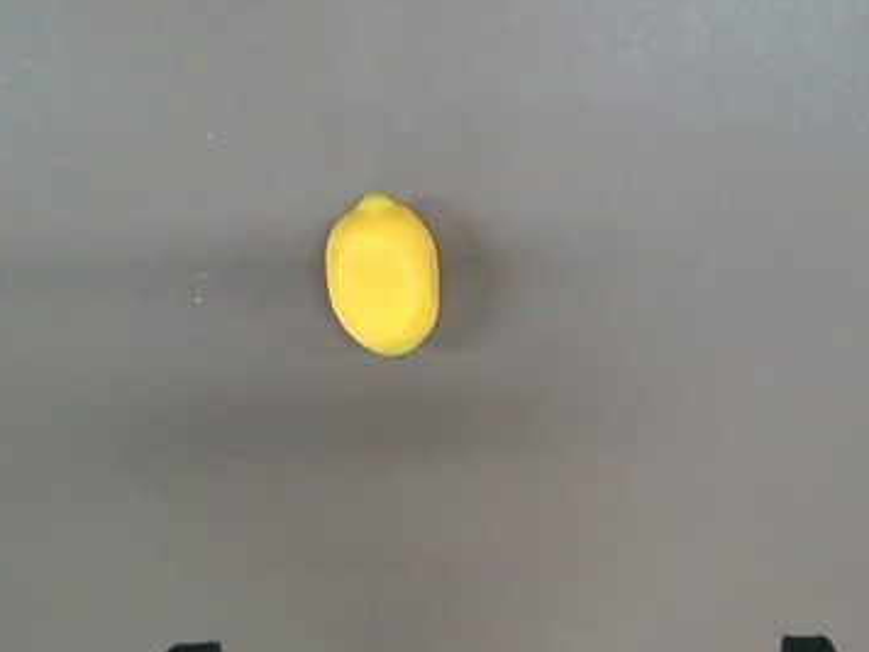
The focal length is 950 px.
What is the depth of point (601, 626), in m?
0.611
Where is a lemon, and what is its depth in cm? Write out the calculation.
Location: (382, 260)
Opposite edges: (382, 194), (382, 352)
Size in pixels = 352 - 194 = 158 px
Physical size: about 8.8 cm
Distance = focal length * physical size / size in pixels = 950 * 8.8 / 158 = 52.9 cm
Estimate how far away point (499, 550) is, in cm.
60.2
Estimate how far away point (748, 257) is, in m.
0.558
